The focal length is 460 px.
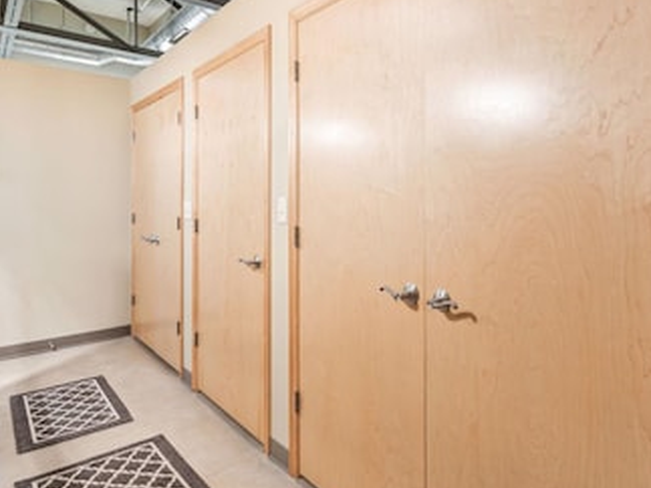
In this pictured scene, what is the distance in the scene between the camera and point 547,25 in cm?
111

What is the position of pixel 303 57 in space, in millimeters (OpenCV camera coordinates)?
(-86, -889, 2105)

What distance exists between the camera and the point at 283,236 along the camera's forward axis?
7.85 ft

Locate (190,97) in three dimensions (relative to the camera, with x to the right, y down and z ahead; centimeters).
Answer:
(-94, -109, 340)

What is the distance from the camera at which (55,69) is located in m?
4.42

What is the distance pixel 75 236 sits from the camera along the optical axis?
4.72 m

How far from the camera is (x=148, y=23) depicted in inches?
217

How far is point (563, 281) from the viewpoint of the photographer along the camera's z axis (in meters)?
1.16

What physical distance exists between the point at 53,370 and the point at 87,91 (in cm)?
248

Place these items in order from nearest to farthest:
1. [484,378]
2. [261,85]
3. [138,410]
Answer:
1. [484,378]
2. [261,85]
3. [138,410]

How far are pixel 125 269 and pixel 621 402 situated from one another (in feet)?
15.4

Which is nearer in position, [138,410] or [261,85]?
[261,85]

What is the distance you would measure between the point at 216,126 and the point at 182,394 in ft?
6.28

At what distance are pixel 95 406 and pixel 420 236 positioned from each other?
280 centimetres

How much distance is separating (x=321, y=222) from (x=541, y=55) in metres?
1.19

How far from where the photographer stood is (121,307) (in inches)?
195

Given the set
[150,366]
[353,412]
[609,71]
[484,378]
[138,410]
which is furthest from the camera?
[150,366]

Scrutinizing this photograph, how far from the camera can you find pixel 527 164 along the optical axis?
1.20m

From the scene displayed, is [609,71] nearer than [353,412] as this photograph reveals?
Yes

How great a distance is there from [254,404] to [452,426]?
4.80ft

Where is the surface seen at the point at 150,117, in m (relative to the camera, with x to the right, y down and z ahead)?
(-1.50, -1.15, 4.20)

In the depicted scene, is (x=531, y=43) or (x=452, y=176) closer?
(x=531, y=43)

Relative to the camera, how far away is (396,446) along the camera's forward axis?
1.79 meters
